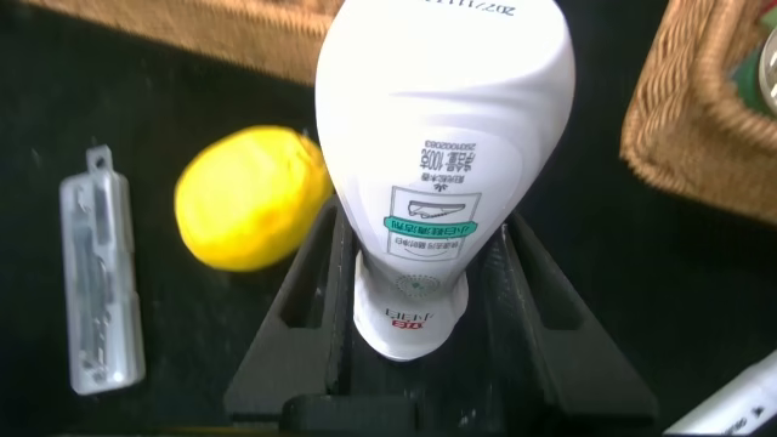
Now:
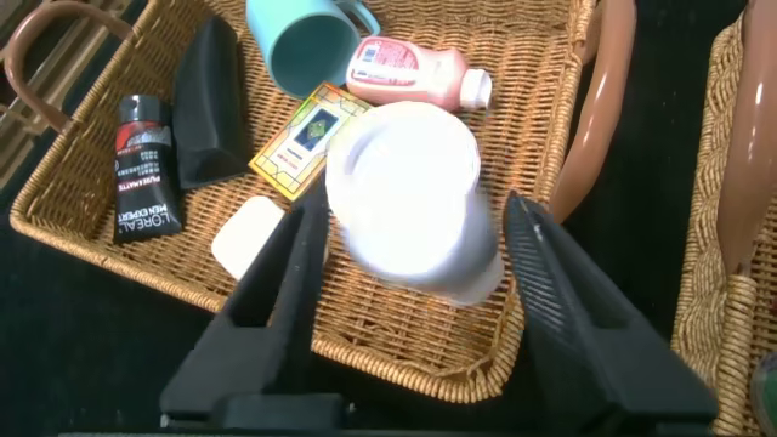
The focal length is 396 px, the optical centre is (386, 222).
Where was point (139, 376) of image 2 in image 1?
[55, 117]
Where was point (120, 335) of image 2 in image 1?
[25, 75]
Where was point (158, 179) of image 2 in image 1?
out of view
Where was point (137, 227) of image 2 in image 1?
out of view
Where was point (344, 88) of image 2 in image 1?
out of view
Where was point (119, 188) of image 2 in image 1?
out of view
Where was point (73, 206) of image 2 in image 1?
out of view
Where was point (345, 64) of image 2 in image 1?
out of view
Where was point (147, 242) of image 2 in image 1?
out of view
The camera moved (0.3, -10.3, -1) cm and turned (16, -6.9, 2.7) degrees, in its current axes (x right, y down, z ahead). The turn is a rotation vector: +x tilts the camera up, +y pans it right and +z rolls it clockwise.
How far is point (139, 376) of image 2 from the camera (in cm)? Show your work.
Match in image 1: (55, 117)
Lens distortion: small
Corrected for the turn = (55, 117) rotated by (-16, 6.9, -2.7) degrees = (135, 247)
Shift in y = 247 − 376 = -129 px
Pixels from centre = 247 − 222 = 25 px
Depth = (focal length × move down − pixels from centre × move ahead) ÷ shift = (396 × (-10.3) − 25 × (-1)) ÷ (-129) = (-4078.8 − (-25)) ÷ (-129) = -4053.8 ÷ (-129) = 31.4 cm
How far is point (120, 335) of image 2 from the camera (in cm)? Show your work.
Match in image 1: (25, 75)
Lens distortion: small
Corrected for the turn = (25, 75) rotated by (-16, 6.9, -2.7) degrees = (116, 213)
Shift in y = 213 − 335 = -122 px
Pixels from centre = 213 − 222 = -9 px
Depth = (focal length × move down − pixels from centre × move ahead) ÷ shift = (396 × (-10.3) − (-9) × (-1)) ÷ (-122) = (-4078.8 − 9) ÷ (-122) = -4087.8 ÷ (-122) = 33.5 cm
